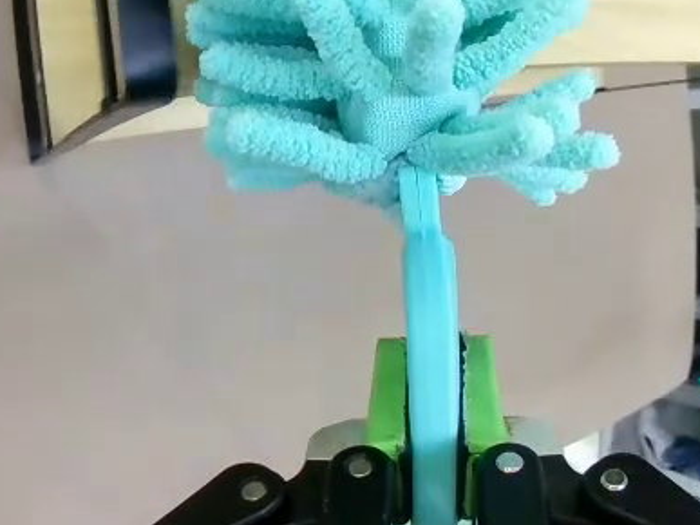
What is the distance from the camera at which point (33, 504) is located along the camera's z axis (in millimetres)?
447

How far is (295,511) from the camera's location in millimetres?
101

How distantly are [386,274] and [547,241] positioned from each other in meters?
0.209

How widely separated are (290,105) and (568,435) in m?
0.716

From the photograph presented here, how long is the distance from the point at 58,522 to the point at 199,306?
0.693ft

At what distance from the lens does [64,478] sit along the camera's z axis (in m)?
0.458

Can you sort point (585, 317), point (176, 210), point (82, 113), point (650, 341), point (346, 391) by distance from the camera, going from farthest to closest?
point (650, 341)
point (585, 317)
point (346, 391)
point (176, 210)
point (82, 113)

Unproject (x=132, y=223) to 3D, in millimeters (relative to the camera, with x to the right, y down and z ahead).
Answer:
(-160, -28, 467)

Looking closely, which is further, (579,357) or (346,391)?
(579,357)

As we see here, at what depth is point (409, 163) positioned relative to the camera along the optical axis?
13.1 centimetres

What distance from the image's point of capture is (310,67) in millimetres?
125

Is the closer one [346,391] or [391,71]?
[391,71]

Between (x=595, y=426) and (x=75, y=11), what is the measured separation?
73.7cm

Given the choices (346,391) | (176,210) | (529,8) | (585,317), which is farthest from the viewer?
(585,317)

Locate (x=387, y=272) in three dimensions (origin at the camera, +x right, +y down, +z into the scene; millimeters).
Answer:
(34, 9, 586)

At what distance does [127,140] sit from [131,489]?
27.7cm

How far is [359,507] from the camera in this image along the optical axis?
9.6cm

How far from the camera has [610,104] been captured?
72.5 centimetres

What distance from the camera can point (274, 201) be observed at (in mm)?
522

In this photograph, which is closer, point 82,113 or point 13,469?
point 82,113

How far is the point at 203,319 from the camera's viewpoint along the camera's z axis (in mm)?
504

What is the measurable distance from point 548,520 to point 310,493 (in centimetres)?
3.8

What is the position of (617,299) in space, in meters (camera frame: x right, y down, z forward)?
(0.329, 0.049, 0.763)
